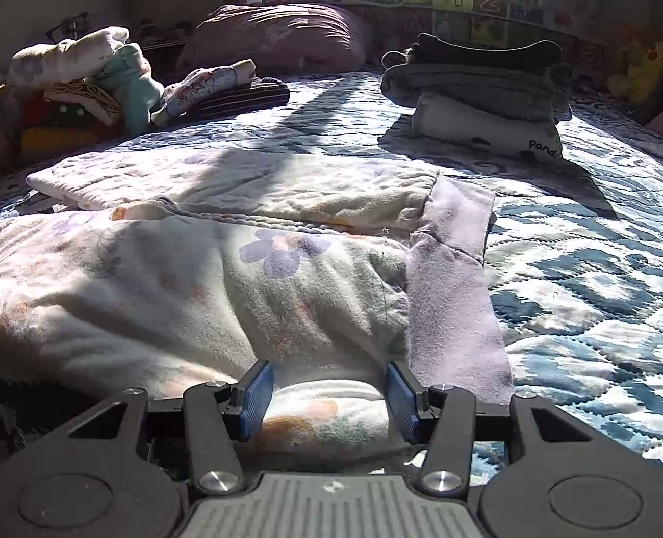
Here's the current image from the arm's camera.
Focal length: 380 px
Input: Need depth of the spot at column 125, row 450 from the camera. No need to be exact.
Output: 2 in.
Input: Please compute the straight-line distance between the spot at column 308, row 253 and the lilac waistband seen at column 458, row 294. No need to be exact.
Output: 3 in.
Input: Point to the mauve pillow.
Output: column 284, row 34
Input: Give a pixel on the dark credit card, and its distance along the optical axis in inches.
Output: I can't spot any dark credit card.
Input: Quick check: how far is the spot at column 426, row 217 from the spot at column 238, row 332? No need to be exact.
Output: 5 in.
